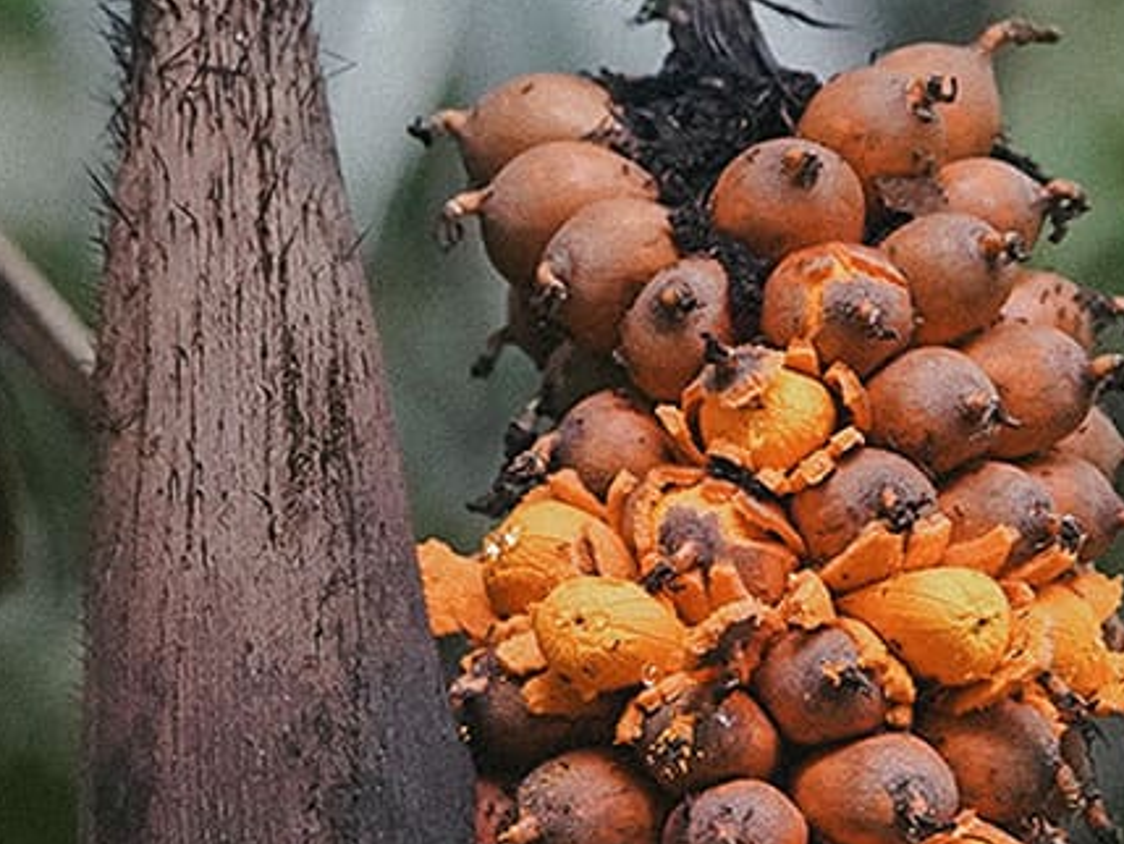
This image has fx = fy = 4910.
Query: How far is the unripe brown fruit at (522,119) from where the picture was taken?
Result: About 1.036 meters from the camera.
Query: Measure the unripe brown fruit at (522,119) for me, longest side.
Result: I'd say 0.040 meters.
